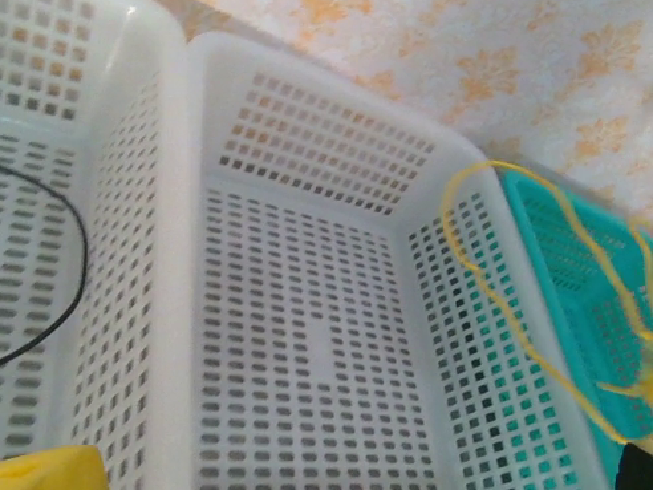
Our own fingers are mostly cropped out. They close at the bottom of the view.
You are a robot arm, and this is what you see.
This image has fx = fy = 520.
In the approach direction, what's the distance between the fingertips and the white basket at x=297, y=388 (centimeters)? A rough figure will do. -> 21
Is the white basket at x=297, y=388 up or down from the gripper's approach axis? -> down
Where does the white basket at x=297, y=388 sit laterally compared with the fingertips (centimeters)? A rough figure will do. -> left: 4
